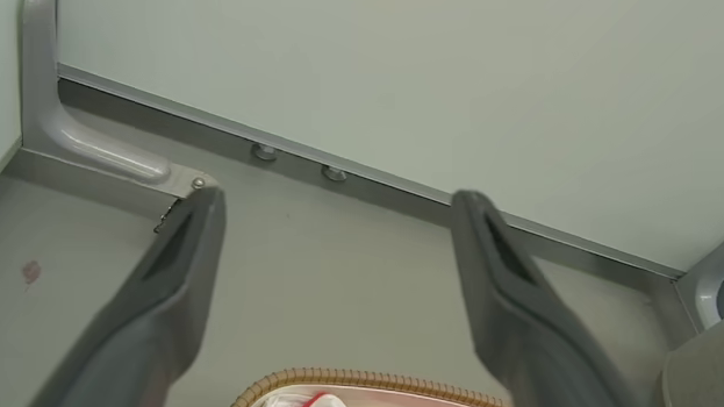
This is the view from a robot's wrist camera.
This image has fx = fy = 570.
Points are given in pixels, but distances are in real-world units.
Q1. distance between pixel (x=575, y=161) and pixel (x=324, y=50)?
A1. Roughly 35.0 cm.

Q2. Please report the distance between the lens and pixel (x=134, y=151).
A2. Roughly 58.6 cm.

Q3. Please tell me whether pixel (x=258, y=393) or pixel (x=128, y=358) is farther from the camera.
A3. Pixel (x=258, y=393).

